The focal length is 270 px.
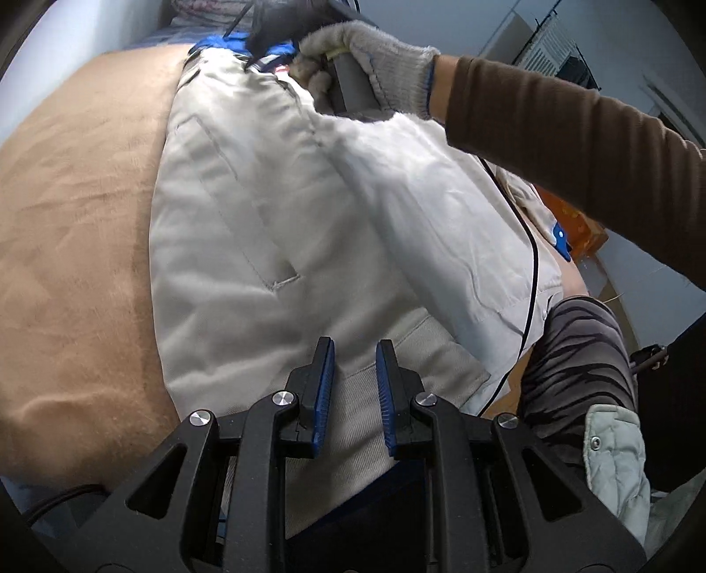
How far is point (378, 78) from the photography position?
0.179m

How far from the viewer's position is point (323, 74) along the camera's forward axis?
0.178 metres

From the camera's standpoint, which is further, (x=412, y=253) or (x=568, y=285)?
(x=568, y=285)

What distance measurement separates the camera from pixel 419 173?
0.301 m

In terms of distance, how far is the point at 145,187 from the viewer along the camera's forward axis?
163mm

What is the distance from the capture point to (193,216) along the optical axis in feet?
0.460

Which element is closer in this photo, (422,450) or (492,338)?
(422,450)

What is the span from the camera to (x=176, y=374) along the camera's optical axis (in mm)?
103

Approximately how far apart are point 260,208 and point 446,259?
15.7cm

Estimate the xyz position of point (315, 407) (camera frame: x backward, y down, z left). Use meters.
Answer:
(-0.082, 0.043, 0.013)

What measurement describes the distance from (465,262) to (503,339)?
0.262ft

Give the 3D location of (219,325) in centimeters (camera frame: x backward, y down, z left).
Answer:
(-12.0, 2.3, 6.5)

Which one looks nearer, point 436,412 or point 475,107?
point 436,412

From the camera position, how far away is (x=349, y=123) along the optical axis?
0.982 feet

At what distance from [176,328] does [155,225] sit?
0.232ft

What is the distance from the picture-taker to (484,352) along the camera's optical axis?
7.30 inches

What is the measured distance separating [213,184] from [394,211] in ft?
0.503
